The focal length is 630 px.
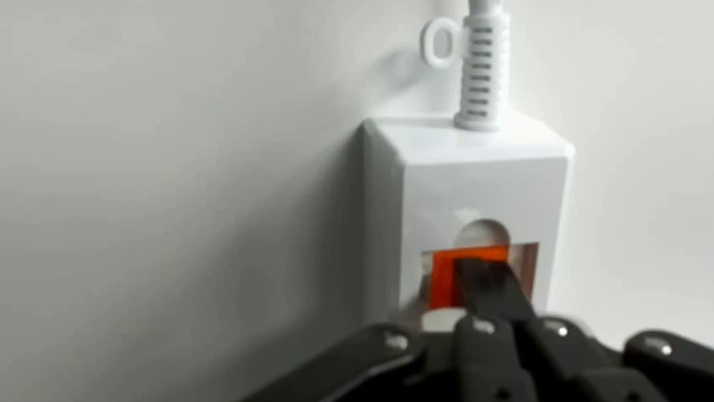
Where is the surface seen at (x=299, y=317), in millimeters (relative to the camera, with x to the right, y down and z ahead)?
(-19, 39, 207)

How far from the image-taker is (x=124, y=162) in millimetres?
178

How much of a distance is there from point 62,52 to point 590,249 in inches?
6.87

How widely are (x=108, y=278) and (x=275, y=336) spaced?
0.181 feet

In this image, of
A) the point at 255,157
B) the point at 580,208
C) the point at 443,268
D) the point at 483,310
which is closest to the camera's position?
the point at 483,310

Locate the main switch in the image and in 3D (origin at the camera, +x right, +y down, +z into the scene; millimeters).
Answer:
(442, 284), at (23, 22, 165)

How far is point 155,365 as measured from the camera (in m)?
0.20

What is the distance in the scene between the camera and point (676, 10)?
19.0 centimetres

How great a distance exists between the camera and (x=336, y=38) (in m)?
0.18

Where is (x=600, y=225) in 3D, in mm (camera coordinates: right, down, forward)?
(84, 9, 215)

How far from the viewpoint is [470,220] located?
158mm

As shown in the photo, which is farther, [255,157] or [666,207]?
[666,207]

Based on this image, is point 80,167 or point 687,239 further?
point 687,239

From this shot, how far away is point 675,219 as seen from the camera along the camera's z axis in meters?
0.22

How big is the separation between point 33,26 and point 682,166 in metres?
0.20

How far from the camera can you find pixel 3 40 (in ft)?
0.53

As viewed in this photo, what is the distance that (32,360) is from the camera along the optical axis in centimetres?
19.6

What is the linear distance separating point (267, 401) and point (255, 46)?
105 millimetres
